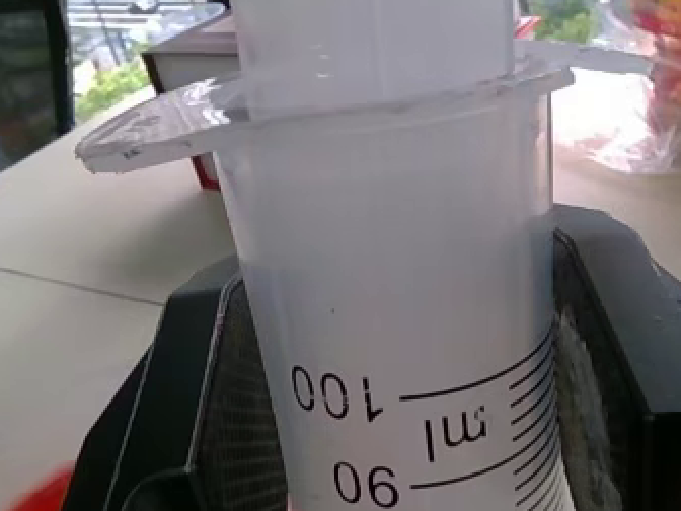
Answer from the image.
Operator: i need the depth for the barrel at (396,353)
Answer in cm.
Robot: 7.7 centimeters.
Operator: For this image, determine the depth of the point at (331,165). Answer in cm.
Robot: Close to 7.2 centimeters.
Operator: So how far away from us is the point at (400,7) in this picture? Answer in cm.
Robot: The point at (400,7) sits about 6.9 centimeters away.
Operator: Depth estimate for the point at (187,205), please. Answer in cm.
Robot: About 55.8 centimeters from the camera.
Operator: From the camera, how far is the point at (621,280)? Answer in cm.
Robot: It's 7.4 centimeters away.
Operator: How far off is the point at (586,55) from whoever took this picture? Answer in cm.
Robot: 8.0 centimeters from the camera.
